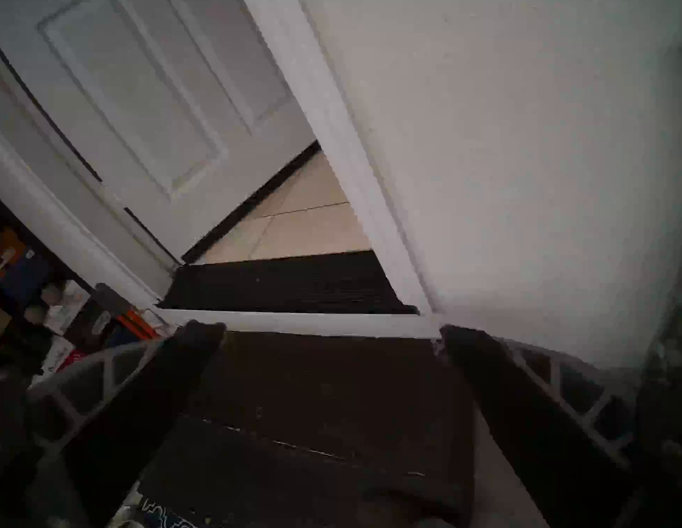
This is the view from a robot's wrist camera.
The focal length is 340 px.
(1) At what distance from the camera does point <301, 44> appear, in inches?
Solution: 13.5 inches.
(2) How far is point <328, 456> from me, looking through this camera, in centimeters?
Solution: 70.2 centimeters.
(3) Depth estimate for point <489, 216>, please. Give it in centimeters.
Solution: 46.4 centimeters.
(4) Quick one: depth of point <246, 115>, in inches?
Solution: 43.2 inches.
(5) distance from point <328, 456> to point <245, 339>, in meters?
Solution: 0.441 meters.
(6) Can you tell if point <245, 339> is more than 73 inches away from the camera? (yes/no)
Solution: No.
